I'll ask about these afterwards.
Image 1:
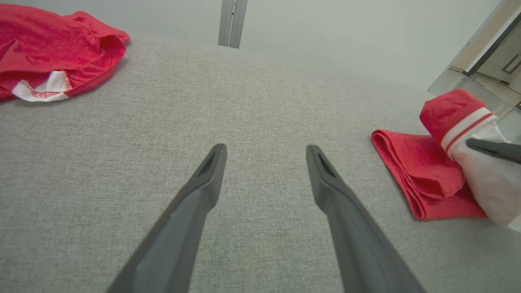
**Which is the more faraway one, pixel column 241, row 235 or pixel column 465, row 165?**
pixel column 465, row 165

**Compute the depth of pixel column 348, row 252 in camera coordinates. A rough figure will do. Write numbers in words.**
six centimetres

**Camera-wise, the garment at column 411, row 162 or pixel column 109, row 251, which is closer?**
pixel column 109, row 251

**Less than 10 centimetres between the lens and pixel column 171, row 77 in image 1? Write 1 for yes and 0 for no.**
0

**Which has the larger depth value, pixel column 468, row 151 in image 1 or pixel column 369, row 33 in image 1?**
pixel column 369, row 33 in image 1

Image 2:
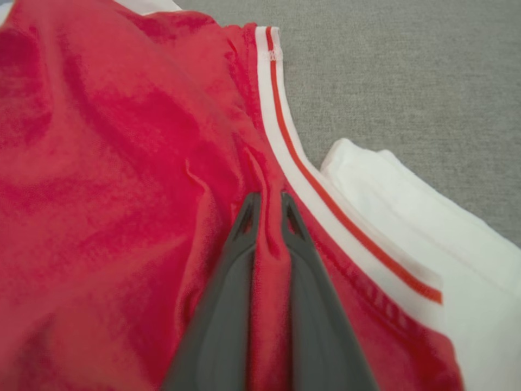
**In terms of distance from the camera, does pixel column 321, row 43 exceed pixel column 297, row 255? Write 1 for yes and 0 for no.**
1

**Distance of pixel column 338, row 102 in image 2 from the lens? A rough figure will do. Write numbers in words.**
fifteen centimetres

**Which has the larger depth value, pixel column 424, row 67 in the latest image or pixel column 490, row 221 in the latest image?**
pixel column 424, row 67 in the latest image

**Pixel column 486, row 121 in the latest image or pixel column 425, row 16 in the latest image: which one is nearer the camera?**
pixel column 486, row 121 in the latest image

